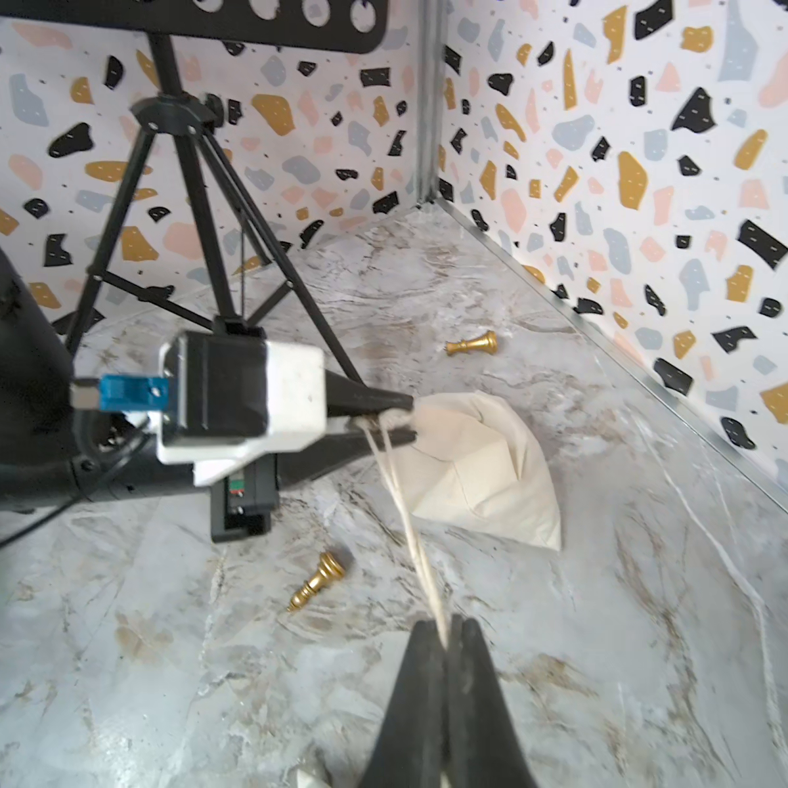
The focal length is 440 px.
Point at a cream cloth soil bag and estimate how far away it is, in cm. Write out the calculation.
Location: (490, 502)
Edge pixels: (469, 529), (500, 398)
Size in pixels = √((500 − 469)² + (529 − 398)²) = 135 px
True size ≈ 14.0 cm
Distance from the camera = focal length × true size ÷ size in pixels = 440 × 14.0 ÷ 135 = 45.6 cm
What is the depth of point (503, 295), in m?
0.66
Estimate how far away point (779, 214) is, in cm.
42.4
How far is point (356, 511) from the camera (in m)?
0.46
